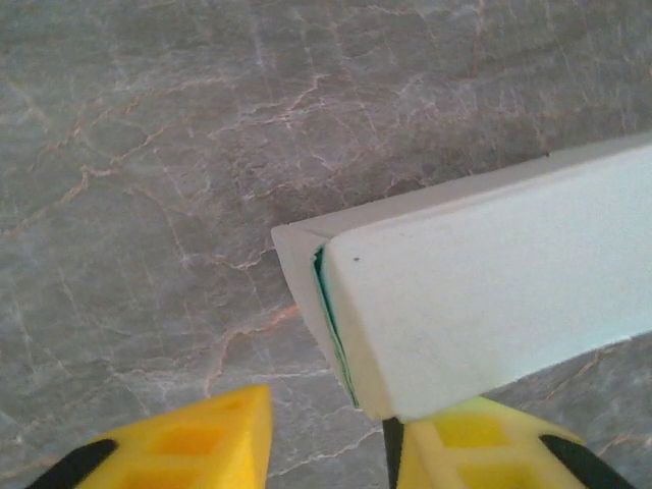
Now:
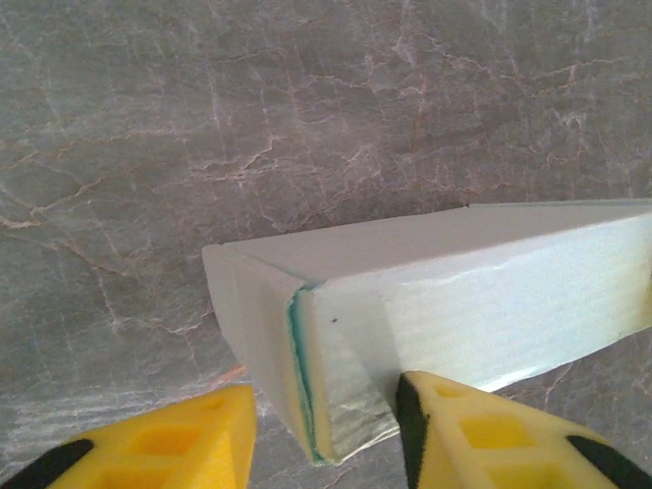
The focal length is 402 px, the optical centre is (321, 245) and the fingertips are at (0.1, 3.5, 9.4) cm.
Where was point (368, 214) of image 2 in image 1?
[422, 148]
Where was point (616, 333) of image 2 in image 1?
out of view
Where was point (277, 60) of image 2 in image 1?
out of view
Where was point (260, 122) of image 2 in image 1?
[303, 62]
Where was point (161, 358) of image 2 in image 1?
[227, 291]
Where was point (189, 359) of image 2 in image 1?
[252, 293]
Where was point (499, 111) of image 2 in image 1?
[581, 19]
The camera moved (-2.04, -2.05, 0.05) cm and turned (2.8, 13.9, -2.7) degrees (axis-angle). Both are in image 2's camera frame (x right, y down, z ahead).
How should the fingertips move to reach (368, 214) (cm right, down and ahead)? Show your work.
Match in image 1: (422, 148)
Lens distortion: small
Corrected for the turn = (422, 148) rotated by (-2.8, -13.9, 2.7) degrees = (326, 174)
Parallax in x = 326 - 368 = -42 px
Pixels from centre = 326 - 321 = 5 px
Depth = (focal length × move right - pixels from centre × move ahead) / parallax = (402 × (-2.04) - 5 × 0.05) / (-42) = (-820.08 - 0.25) / (-42) = -820.33 / (-42) = 19.5 cm
Right of the camera = (x - centre x) × depth / focal length = (368 - 321) × 19.5 / 402 = 2.3 cm
Down from the camera = (y - centre y) × depth / focal length = (214 - 245) × 19.5 / 402 = -1.5 cm
Offset = (right, down, depth) - fingertips = (2.3, -1.5, 19.5) - (0.1, 3.5, 9.4) = (2.2, -5.0, 10.1) cm
Between the fingers? no
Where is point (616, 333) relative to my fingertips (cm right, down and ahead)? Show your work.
Match in image 1: out of view, so can't triangulate
Depth ≈ 13.4 cm
Right of the camera ≈ 10.0 cm
Down from the camera ≈ 3.0 cm
Offset = (right, down, depth) - fingertips = (10.0, 3.0, 13.4) - (0.1, 3.5, 9.4) = (9.9, -0.5, 4.0) cm
Between the fingers? no
